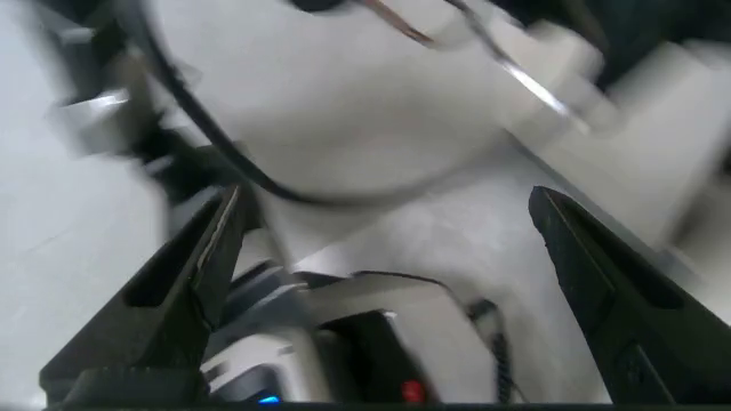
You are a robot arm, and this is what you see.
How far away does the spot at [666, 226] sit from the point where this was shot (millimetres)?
543 mm from the camera.
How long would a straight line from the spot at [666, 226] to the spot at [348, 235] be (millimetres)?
Roughly 681 mm in a straight line.
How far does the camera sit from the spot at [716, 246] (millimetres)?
Maybe 508 mm.
